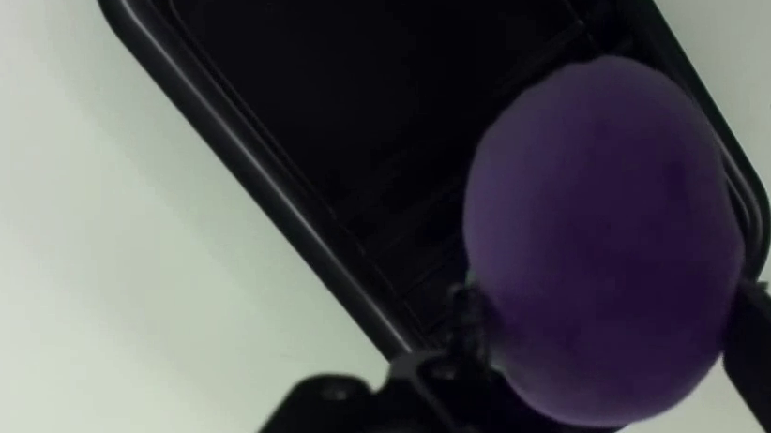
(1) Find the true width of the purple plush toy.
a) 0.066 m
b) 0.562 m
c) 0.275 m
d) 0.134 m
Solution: a
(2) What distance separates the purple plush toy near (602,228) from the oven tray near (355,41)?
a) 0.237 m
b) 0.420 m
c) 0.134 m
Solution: c
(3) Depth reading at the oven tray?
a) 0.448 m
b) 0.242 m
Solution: b
